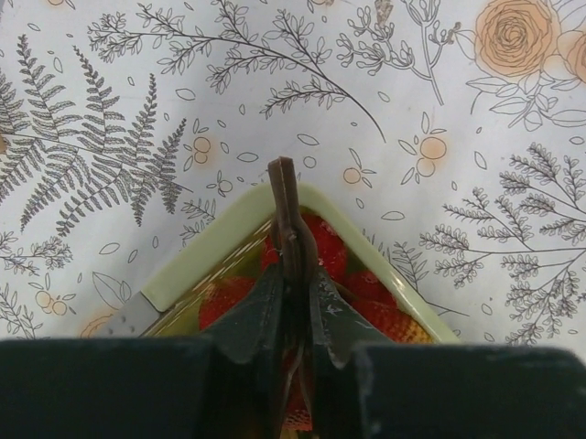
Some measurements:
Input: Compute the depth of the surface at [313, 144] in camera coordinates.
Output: Roughly 200 millimeters.
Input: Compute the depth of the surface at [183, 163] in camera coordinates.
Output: Roughly 206 millimeters.
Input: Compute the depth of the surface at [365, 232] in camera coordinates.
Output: Roughly 201 millimeters.
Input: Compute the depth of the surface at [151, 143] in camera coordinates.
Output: Roughly 207 millimeters.
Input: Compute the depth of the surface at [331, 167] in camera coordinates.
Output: Roughly 200 millimeters.
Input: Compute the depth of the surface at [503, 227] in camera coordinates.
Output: Roughly 195 millimeters.
